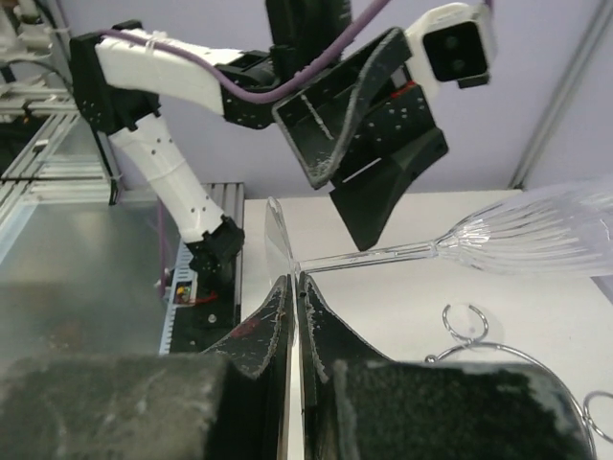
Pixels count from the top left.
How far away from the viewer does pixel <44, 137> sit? 1045 millimetres
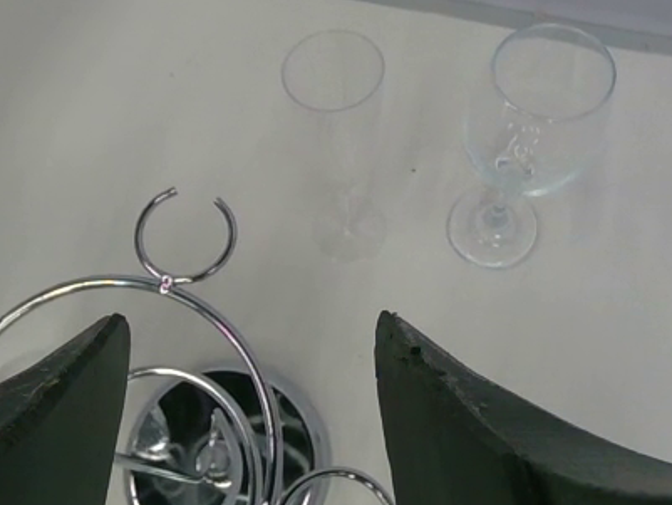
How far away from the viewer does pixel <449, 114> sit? 572 millimetres
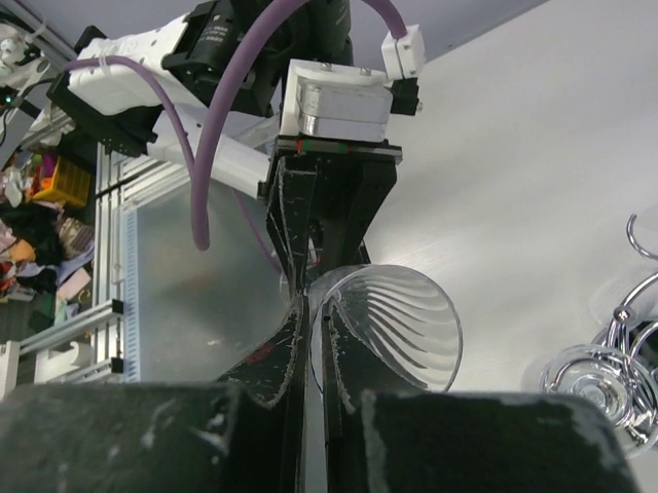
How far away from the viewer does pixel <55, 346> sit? 830 millimetres
